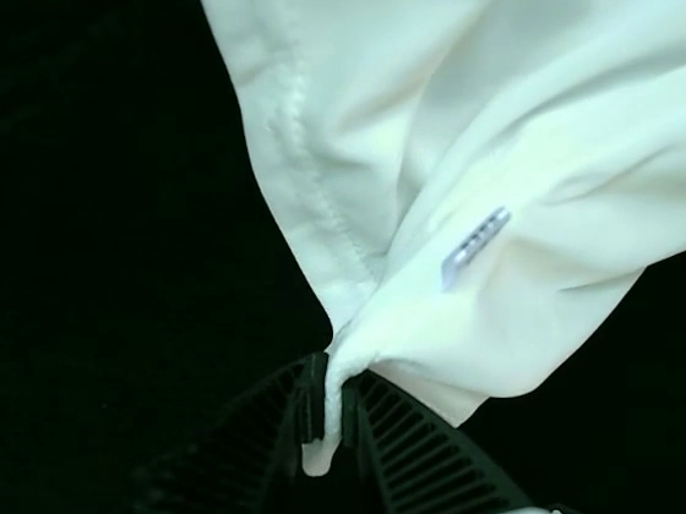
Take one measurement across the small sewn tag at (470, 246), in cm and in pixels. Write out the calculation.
Physical size ≈ 2.3 cm
Edges: (442, 279), (504, 208)
Apparent size = √((504 - 442)² + (279 - 208)²) = 94 px
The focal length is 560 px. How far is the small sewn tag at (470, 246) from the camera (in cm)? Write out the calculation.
Distance from the camera = focal length × physical size / apparent size = 560 × 2.3 / 94 = 13.7 cm
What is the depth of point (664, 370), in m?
0.19
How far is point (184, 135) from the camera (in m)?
0.15
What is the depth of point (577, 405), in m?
0.19
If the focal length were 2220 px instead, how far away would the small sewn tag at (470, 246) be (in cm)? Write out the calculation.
Distance from the camera = focal length × physical size / apparent size = 2220 × 2.3 / 94 = 54.3 cm
